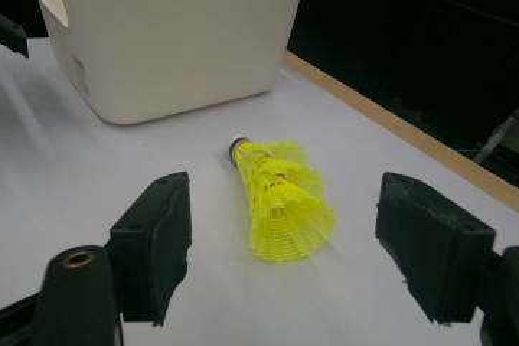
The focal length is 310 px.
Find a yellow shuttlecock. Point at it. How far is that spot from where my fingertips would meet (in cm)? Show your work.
Where the fingertips would meet: pixel (282, 191), depth ≈ 11.2 cm
Yellow shuttlecock: pixel (293, 216), depth ≈ 24.8 cm
Forward = object depth - fingertip depth = 24.8 - 11.2 = 13.6 cm
Right of the fingertips ≈ 1.9 cm
Down from the fingertips ≈ 2.8 cm
Distance = √(forward² + right² + down²) = √(13.6² + 1.9² + 2.8²) = 14.0 cm
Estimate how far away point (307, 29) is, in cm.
148.4
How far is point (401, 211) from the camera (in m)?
0.087
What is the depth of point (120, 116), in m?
0.309
